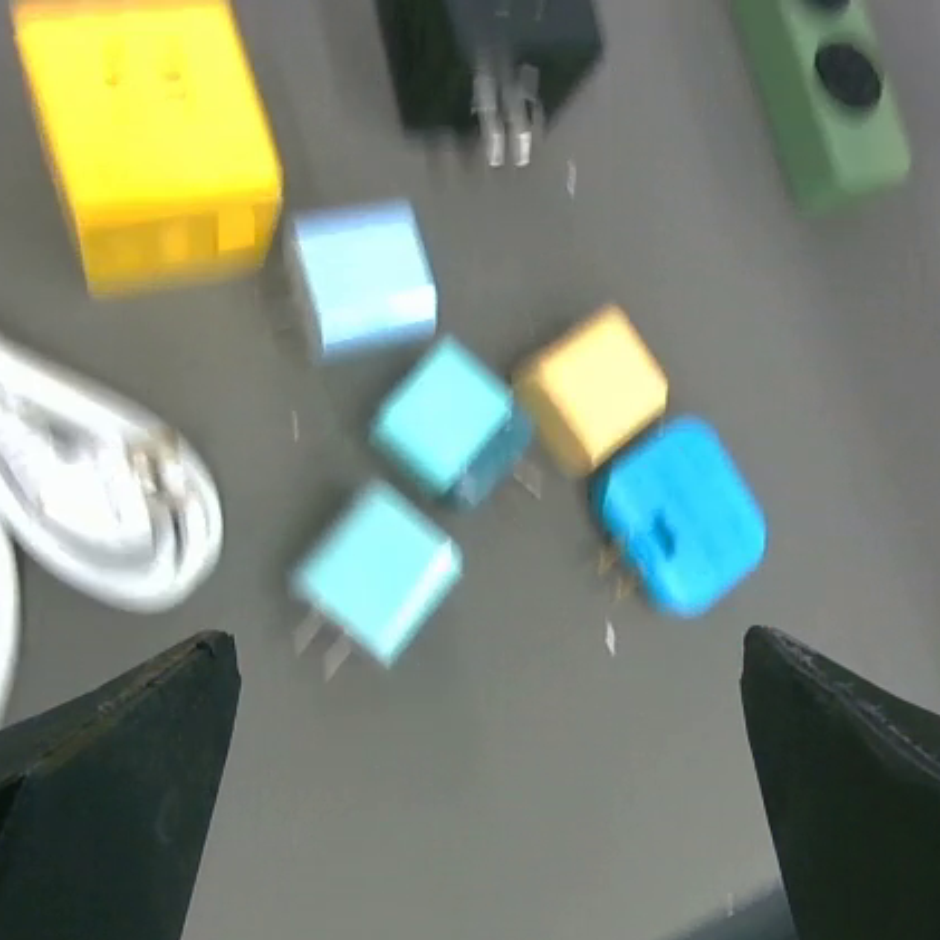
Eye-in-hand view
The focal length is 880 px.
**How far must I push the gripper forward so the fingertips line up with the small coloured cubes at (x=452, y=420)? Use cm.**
14.2 cm

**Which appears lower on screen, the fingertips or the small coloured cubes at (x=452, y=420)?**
the fingertips

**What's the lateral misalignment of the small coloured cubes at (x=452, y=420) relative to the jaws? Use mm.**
12 mm left

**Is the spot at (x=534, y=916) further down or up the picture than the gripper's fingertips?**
down

